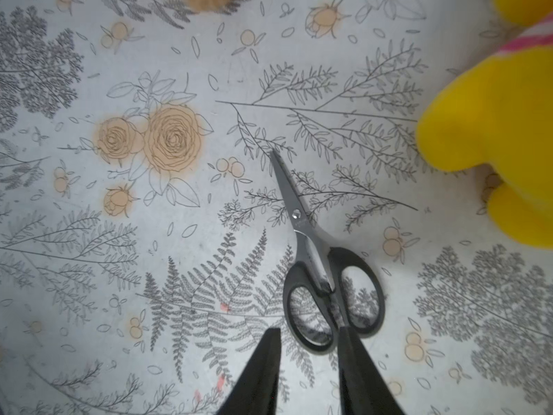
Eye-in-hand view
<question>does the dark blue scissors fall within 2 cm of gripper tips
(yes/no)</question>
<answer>no</answer>
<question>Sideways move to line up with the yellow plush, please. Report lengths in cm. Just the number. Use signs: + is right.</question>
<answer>7.3</answer>
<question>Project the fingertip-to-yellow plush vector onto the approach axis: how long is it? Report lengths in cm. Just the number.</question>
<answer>1.6</answer>
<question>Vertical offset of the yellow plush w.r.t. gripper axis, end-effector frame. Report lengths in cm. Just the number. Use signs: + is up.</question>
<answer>8.0</answer>
